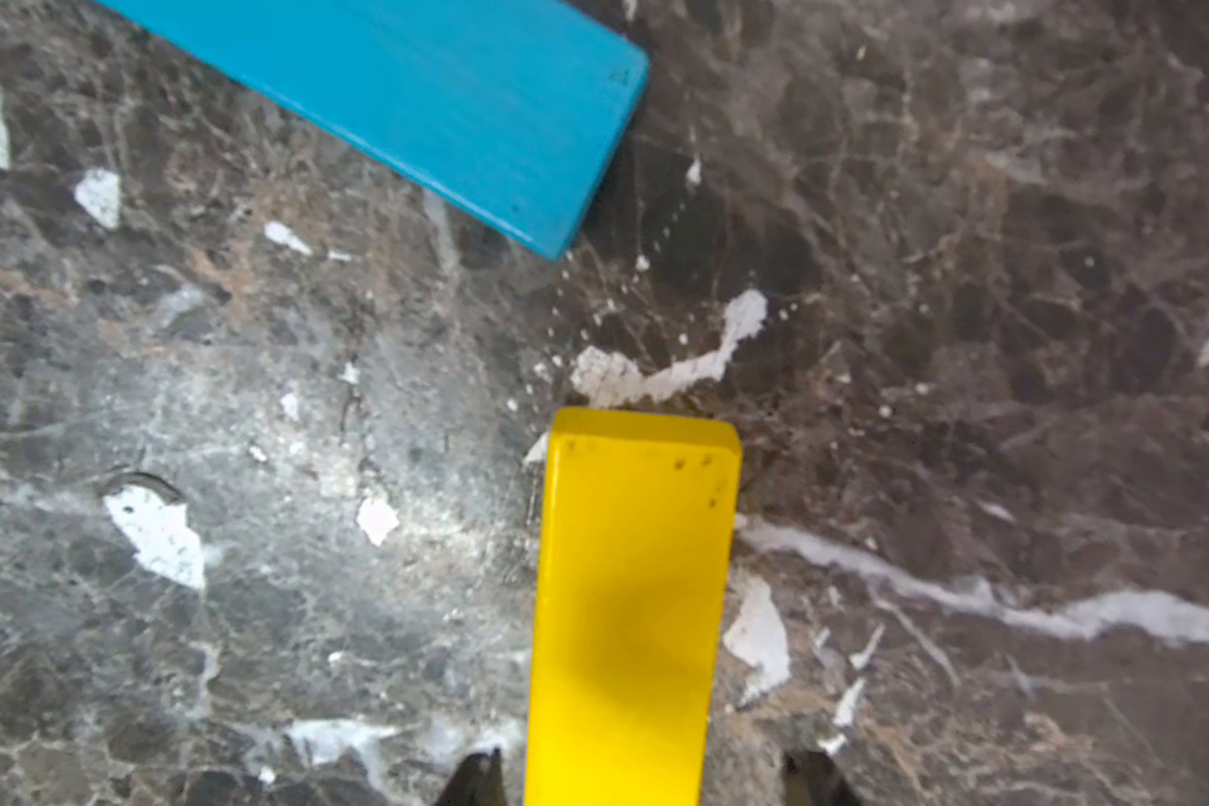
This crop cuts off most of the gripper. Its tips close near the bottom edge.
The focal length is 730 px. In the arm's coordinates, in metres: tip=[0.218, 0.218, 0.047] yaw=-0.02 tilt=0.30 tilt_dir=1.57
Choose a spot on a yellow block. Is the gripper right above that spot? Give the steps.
Yellow block: at (631, 629)
Spot straight below the gripper: (644, 726)
Offset right in the picture ≈ -0.002 m
Offset up in the picture ≈ 0.014 m
Picture right, in the arm's axes = (cos(yaw), sin(yaw)) = (cos(-0.02), sin(-0.02)) = (1.000, -0.020)
Picture up, in the arm's axes = (-sin(yaw), cos(yaw)) = (0.020, 1.000)
Move = offset right × picture right + offset up × picture up = -0.002 × (1.000, -0.020) + 0.014 × (0.020, 1.000) = (-0.002, 0.014) m
Goal = tip + move = (0.218, 0.218) + (-0.002, 0.014) = (0.216, 0.232) m
Length of the move = √((-0.002)² + 0.014²) = 0.014 m
Lined up (within 0.02 m)? 0.014 < 0.02, so yes
